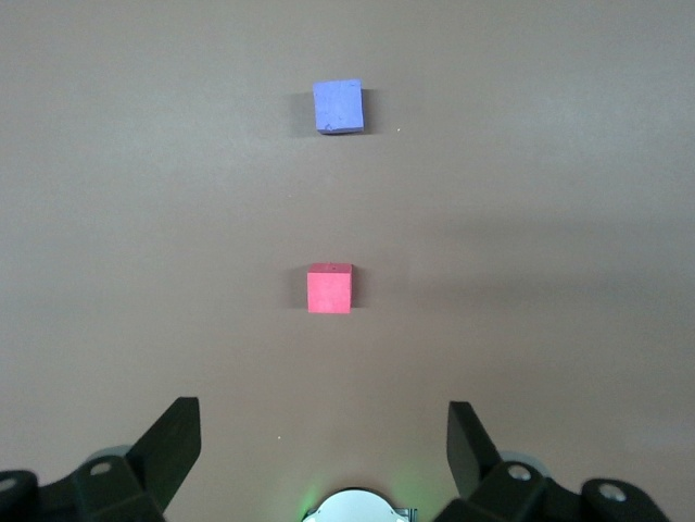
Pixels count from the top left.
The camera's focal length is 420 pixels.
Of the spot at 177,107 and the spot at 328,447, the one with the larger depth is the spot at 328,447.
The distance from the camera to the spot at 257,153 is 610 mm.
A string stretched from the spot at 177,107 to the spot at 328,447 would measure 584 mm.
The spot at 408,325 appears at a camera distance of 660 mm.
